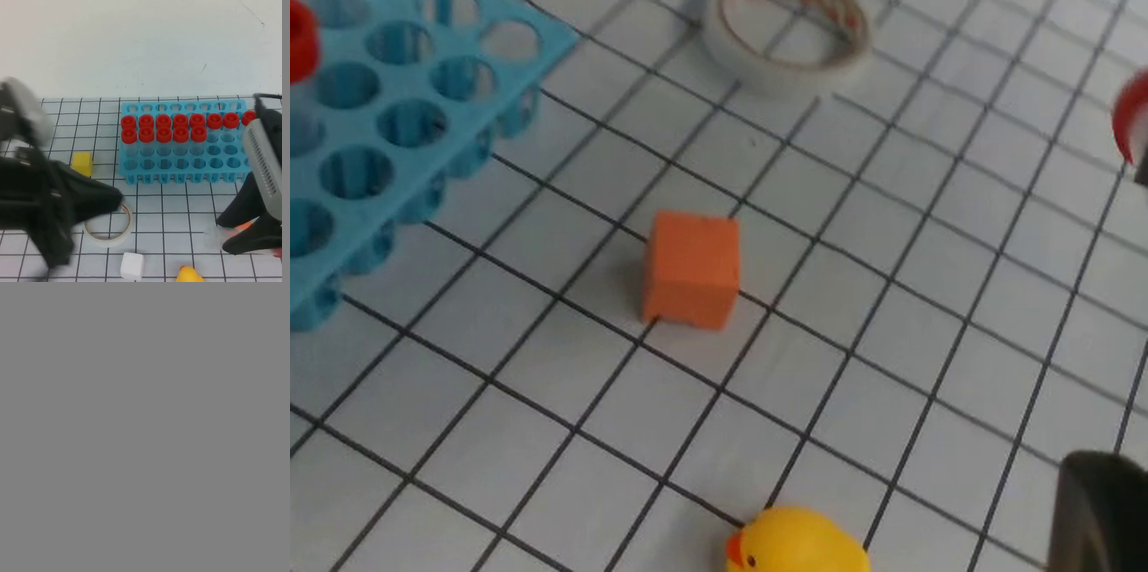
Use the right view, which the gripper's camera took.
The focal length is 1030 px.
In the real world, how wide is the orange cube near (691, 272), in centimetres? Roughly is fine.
Looks like 4 cm.
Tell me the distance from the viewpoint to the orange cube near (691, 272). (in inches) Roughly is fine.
Estimated at 16 in.
